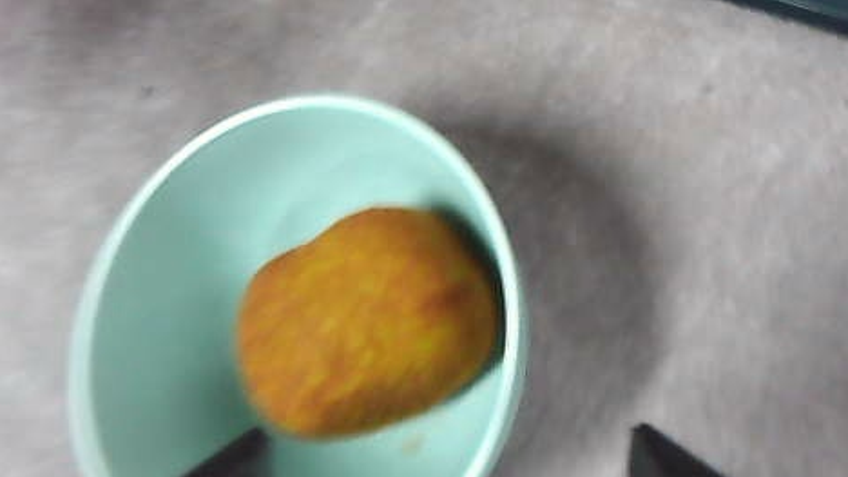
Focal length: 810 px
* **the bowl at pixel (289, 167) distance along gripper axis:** 116 mm
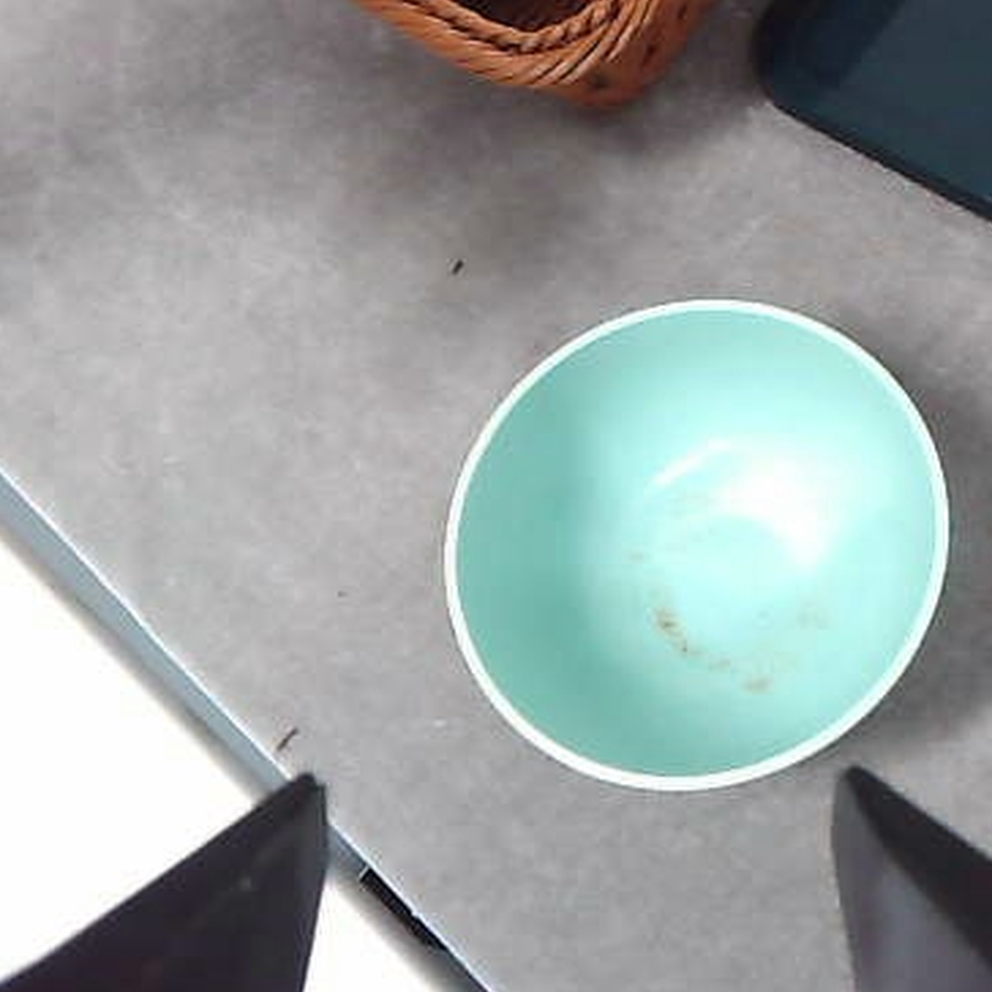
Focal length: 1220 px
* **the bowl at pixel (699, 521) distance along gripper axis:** 216 mm
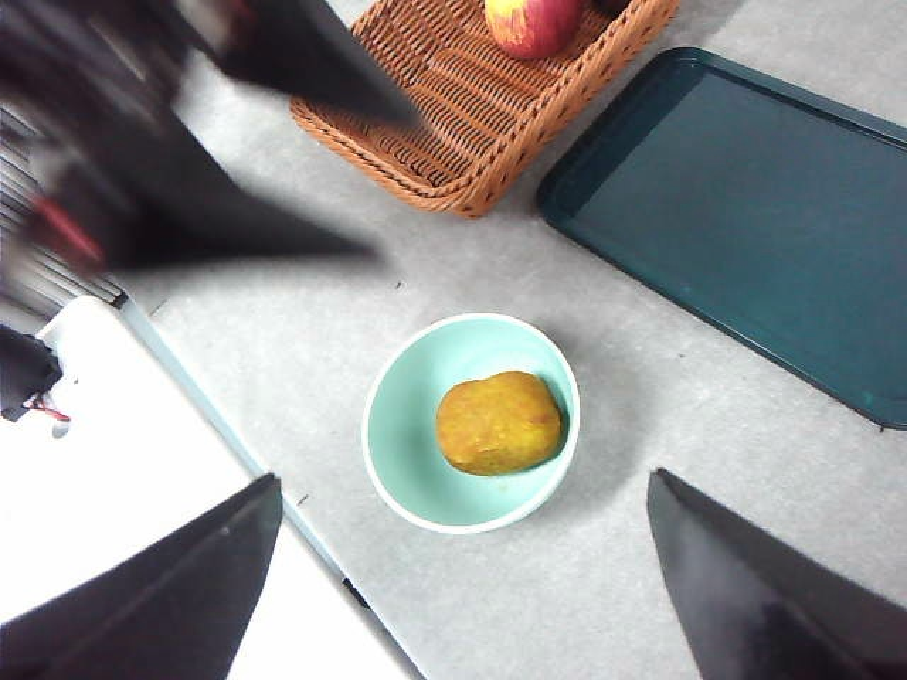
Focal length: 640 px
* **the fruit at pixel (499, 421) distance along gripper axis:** 198 mm
